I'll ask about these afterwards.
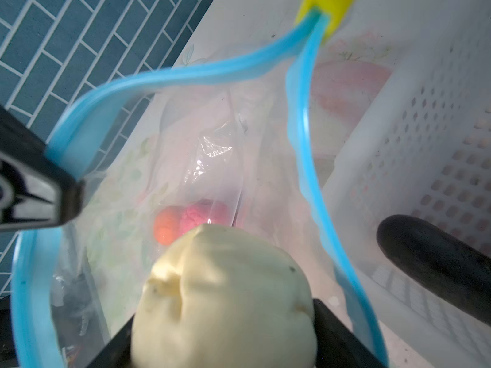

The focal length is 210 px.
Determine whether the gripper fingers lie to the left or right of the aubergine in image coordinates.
left
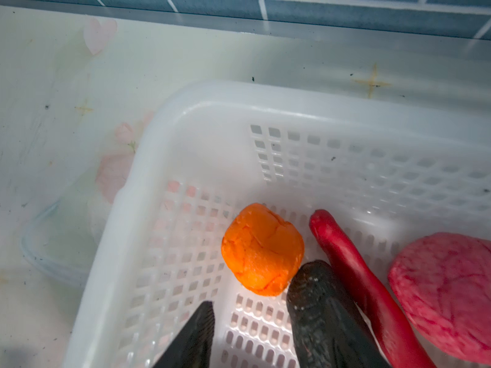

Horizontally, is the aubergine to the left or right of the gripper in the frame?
right
